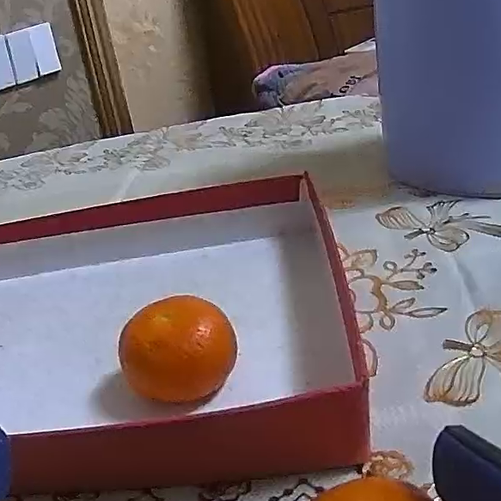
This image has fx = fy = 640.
Suppose a gap were cut just big enough for the tangerine seen at x=175, y=347 to drop through. Could the blue kettle be dropped through it? no
In the camera image, is it false that the blue kettle isn't on the tangerine seen at x=175, y=347's right? yes
If you crop this photo a little at a time from the top edge, which of the tangerine seen at x=175, y=347 or the blue kettle gets cut off first? the blue kettle
Which item needs a wide doorway for the arm to carry it through, the tangerine seen at x=175, y=347 or the blue kettle? the blue kettle
If you listed the objects in the order a Hebrew reader scans a line, which comes first, the blue kettle or the tangerine seen at x=175, y=347? the blue kettle
In pixel coordinates with the origin at the top-left and y increasing downward, which has the larger y value: the blue kettle or the tangerine seen at x=175, y=347? the tangerine
